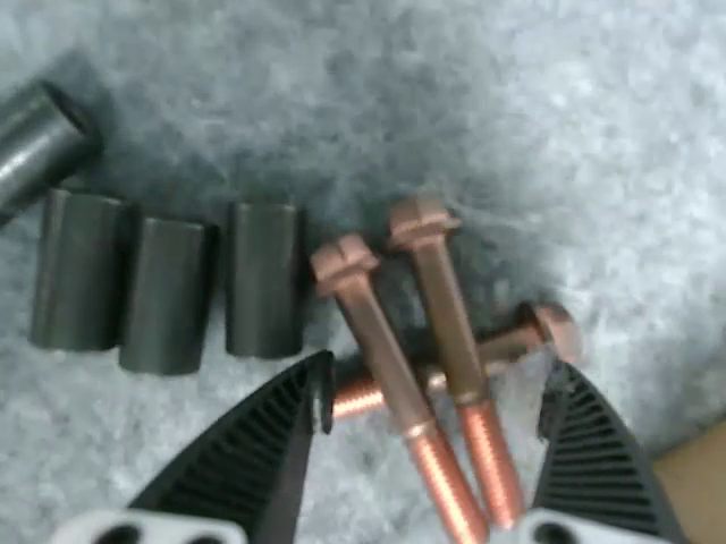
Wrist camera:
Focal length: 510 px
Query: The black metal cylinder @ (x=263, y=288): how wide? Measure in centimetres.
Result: 1.6 cm.
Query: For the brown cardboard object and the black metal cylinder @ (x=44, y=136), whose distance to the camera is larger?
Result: The brown cardboard object.
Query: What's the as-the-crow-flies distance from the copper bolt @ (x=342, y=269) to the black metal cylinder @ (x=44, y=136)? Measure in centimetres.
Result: 6.6 cm.
